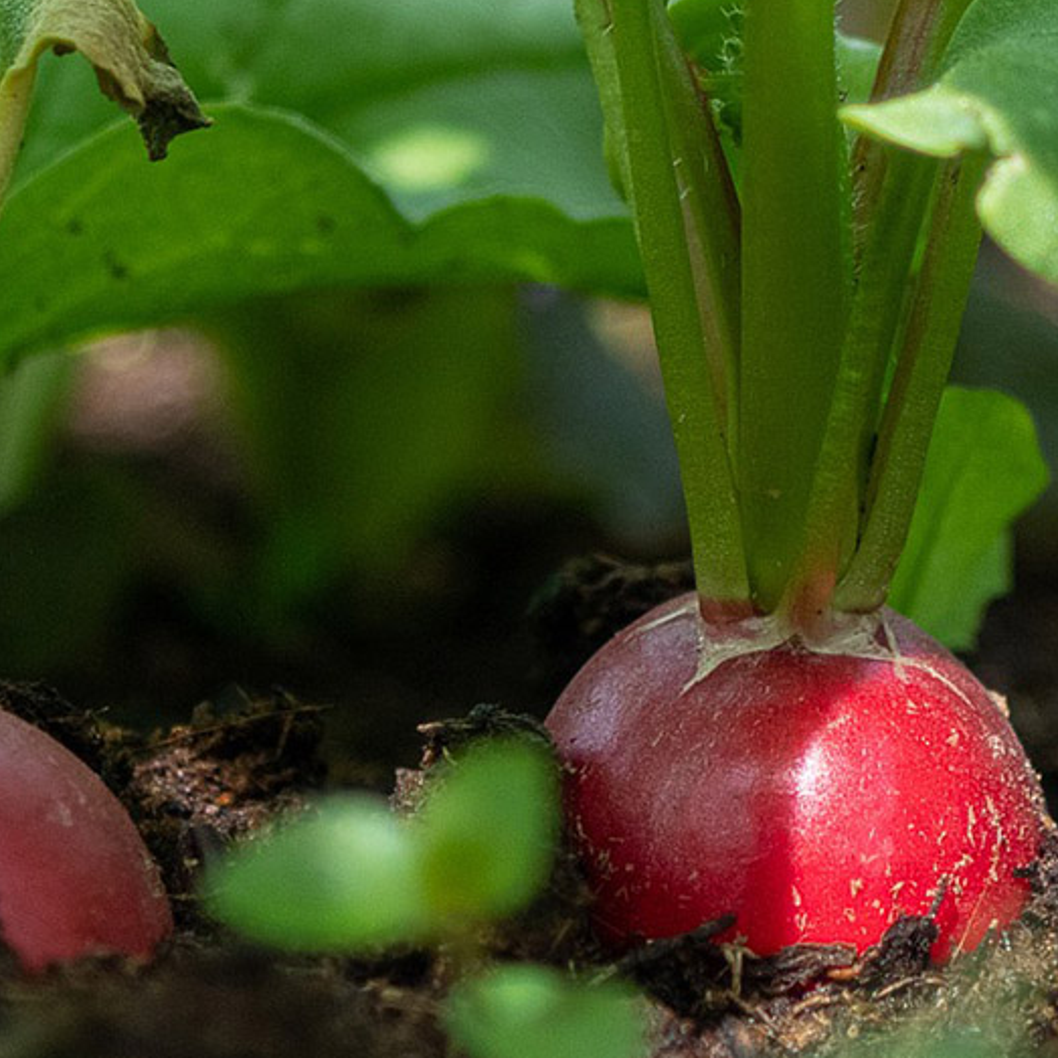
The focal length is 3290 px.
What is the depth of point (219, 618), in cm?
31.5
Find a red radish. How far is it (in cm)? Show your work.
Location: (791, 785)
Edge pixels: (555, 745), (1040, 824)
Apparent size = √((1040 − 555)² + (824 − 745)²) = 491 px
Real size ≈ 2.7 cm
Distance = focal length × real size / apparent size = 3290 × 2.7 / 491 = 18.1 cm
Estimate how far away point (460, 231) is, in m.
0.24
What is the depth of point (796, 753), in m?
0.18
